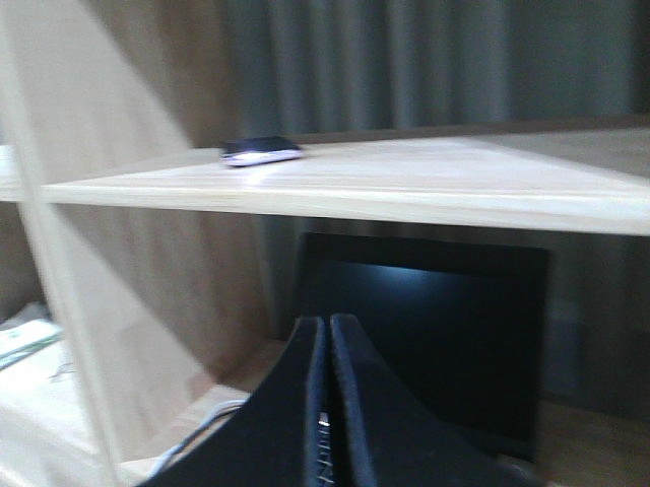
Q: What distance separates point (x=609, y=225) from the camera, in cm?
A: 24.8 cm
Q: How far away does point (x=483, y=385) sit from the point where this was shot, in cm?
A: 53.7 cm
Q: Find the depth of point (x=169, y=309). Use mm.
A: 628 mm
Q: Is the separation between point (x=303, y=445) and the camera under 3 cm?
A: No
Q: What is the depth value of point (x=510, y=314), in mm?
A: 527 mm
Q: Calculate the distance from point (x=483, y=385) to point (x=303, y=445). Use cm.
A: 52.1 cm
